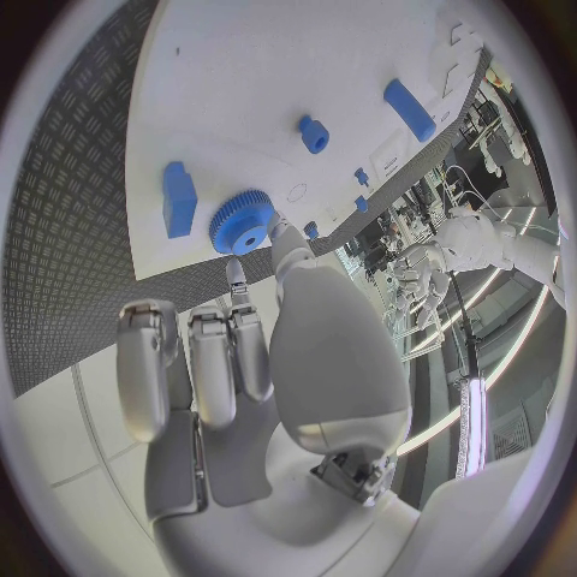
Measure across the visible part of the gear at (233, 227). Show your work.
Physical span ~ 5.4 cm
Edges: (210, 239), (273, 208)
Span in pixels = sqrt((273 - 210)**2 + (239 - 208)**2) = 70 px
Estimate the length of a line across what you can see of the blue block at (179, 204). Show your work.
Physical span ~ 3.1 cm
Edges: (178, 161), (181, 235)
Span in pixels = sqrt((181 - 178)**2 + (235 - 161)**2) = 74 px
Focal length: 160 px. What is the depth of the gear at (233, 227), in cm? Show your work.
Depth = focal length * physical span / span in pixels = 160 * 5.4 / 70 = 12.3 cm
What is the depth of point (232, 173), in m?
0.09
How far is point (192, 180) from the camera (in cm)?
7.6
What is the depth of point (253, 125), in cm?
6.6
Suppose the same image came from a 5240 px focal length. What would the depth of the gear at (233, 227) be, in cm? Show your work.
Depth = focal length * physical span / span in pixels = 5240 * 5.4 / 70 = 404.2 cm
